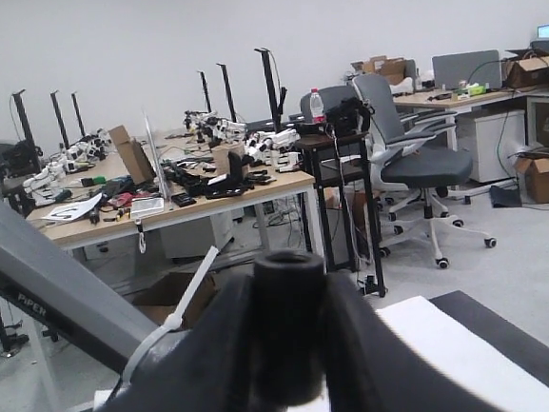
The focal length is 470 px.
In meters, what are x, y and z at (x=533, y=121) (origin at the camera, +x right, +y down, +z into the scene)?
(1.945, -0.637, 3.458)

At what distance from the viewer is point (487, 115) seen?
136.41 inches

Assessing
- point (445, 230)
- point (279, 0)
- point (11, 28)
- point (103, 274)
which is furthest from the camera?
point (279, 0)

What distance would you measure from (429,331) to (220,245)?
2.597 m

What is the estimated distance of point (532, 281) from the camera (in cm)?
224.1

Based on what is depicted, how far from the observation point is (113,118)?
4.049 m

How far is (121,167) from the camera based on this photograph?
9.293 ft

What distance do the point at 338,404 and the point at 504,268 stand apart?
102.18 inches

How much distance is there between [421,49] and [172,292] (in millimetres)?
3583

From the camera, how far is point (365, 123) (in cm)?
219.7

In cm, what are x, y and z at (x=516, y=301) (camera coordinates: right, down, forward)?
(108.3, 42.5, 210.8)

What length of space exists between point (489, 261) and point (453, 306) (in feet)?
6.106

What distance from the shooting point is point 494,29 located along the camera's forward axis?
471.4cm

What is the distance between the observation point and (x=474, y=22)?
464.6cm

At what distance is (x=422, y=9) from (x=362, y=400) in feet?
16.504

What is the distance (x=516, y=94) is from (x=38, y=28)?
372.4 centimetres

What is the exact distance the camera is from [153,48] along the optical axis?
13.125ft

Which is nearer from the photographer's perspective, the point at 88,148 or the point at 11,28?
the point at 88,148

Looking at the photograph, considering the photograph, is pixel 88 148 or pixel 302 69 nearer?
pixel 88 148

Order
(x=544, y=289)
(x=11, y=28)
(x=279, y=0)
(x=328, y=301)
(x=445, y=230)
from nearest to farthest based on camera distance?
1. (x=328, y=301)
2. (x=544, y=289)
3. (x=445, y=230)
4. (x=11, y=28)
5. (x=279, y=0)

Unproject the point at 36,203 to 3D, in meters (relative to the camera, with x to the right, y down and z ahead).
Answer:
(-1.148, -0.016, 2.304)

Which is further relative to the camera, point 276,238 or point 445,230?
point 276,238

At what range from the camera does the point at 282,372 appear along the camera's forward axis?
110 millimetres
